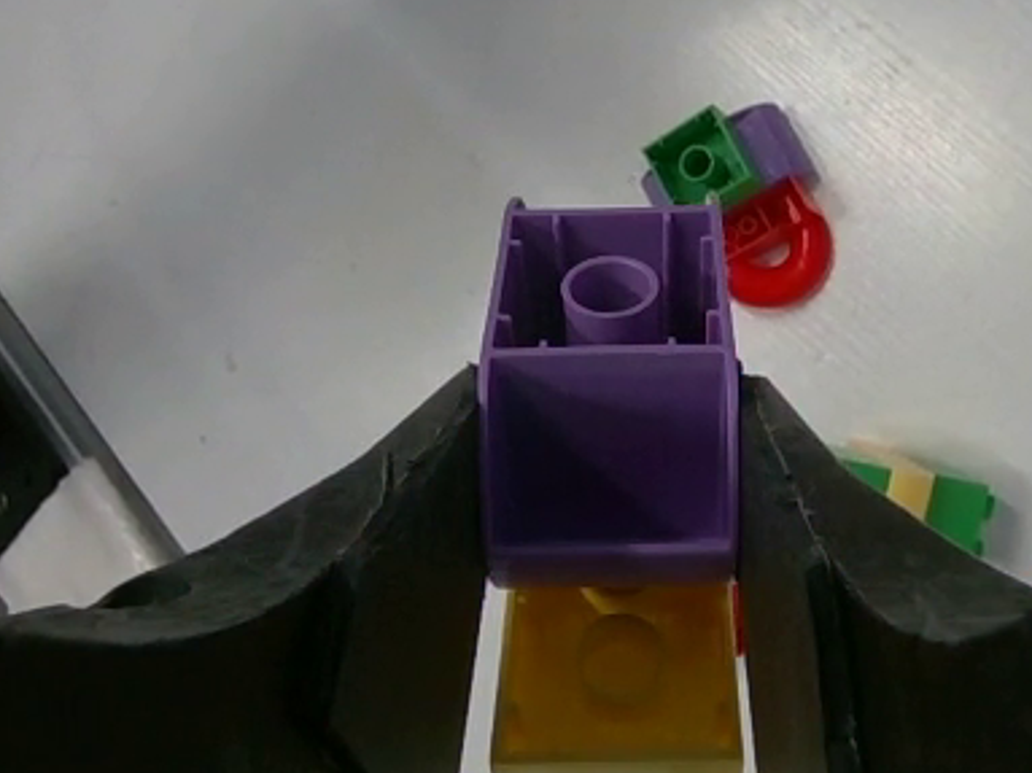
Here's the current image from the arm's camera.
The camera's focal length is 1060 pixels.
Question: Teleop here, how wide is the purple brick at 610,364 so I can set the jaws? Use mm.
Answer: 31

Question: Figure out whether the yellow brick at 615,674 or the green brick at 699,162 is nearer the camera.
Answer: yellow brick

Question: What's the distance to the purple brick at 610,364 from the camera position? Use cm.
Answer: 13.1

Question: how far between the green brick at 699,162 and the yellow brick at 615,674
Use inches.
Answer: 10.7

